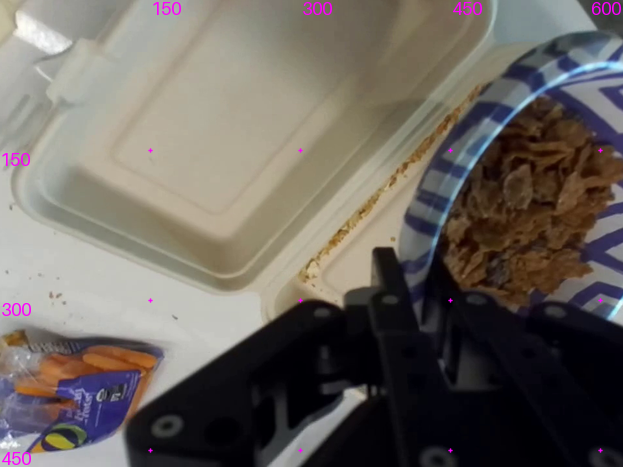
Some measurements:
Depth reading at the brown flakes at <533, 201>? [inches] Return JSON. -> {"value_in": 7.1}
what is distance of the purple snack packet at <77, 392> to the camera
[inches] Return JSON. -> {"value_in": 11.7}
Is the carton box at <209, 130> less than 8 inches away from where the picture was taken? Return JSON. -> {"value": false}
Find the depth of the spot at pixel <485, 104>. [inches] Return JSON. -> {"value_in": 5.1}
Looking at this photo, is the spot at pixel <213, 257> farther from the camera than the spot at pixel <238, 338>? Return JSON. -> {"value": false}
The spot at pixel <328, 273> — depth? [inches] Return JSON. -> {"value_in": 13.9}
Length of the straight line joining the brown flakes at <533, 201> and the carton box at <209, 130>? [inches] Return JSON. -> {"value_in": 6.8}
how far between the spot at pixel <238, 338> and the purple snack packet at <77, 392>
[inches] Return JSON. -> {"value_in": 4.4}
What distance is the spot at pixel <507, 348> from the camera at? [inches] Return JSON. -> {"value_in": 3.9}
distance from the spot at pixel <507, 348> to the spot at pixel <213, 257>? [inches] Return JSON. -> {"value_in": 9.0}
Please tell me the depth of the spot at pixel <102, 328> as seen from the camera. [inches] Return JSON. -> {"value_in": 12.7}
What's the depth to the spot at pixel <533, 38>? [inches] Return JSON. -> {"value_in": 11.6}
